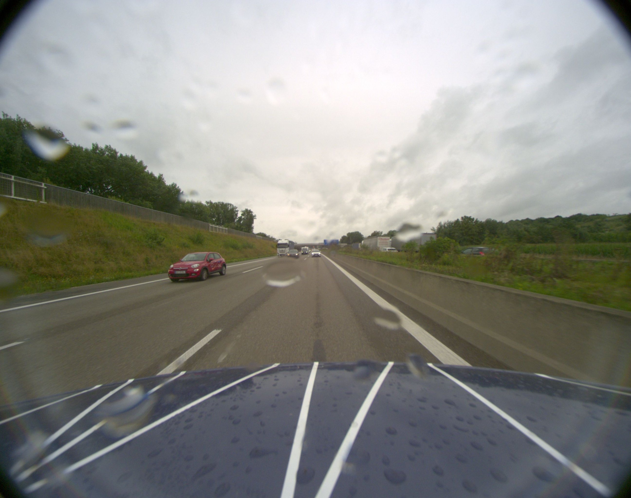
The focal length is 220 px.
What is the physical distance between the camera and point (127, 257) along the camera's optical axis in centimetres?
2014

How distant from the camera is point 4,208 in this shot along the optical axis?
15.9m

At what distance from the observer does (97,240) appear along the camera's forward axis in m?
19.5

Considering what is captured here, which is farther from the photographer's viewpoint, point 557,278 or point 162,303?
point 162,303

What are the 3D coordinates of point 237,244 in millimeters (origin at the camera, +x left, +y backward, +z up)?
(18868, -52620, 1621)

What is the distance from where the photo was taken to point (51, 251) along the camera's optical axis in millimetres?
15308

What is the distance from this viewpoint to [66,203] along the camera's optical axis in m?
22.4

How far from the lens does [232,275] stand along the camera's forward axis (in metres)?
15.5

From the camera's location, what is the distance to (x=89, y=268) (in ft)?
51.9

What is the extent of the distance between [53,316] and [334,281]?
31.5 feet

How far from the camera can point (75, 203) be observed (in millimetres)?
23159

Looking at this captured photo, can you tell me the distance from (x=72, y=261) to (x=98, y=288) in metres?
7.04

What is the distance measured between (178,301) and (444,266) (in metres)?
9.05

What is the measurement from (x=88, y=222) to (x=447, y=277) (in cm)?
2987

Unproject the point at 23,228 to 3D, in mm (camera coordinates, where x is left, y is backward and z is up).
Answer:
(20585, -15553, 1614)

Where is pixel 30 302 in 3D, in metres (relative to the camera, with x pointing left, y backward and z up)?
(10.87, -8.42, -1.95)

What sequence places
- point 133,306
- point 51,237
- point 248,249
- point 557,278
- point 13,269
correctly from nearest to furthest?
point 557,278 < point 133,306 < point 13,269 < point 51,237 < point 248,249

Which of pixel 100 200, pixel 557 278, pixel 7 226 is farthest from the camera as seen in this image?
pixel 100 200

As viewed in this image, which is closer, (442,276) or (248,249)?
(442,276)

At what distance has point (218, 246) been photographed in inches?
1667

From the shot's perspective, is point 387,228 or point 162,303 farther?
point 387,228

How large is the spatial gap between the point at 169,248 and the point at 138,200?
3688 cm

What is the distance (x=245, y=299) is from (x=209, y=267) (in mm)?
6396
